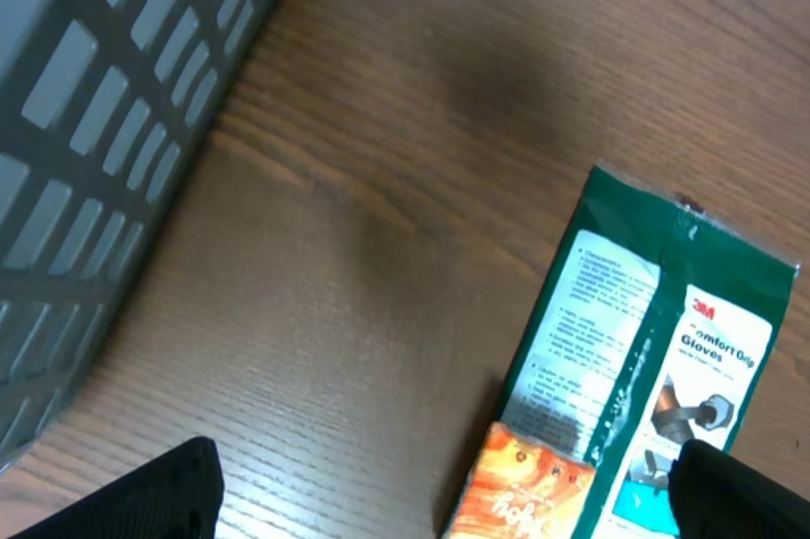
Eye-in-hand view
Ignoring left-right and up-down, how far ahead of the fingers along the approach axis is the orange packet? 10.0 cm
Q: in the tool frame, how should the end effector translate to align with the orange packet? Right 4.0 cm, then down 11.2 cm
